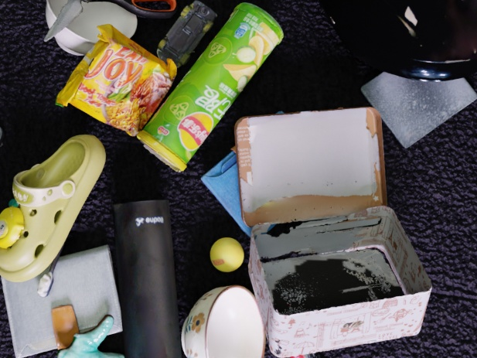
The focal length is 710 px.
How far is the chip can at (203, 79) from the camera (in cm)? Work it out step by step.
Edge pixels: (267, 12), (156, 157)
Physical size parallel to the image plane ≈ 22.4 cm
Size in the image = √((267 - 156)² + (157 - 12)²) = 183 px
Depth = focal length × physical size / size in the image = 710 × 22.4 / 183 = 86.9 cm
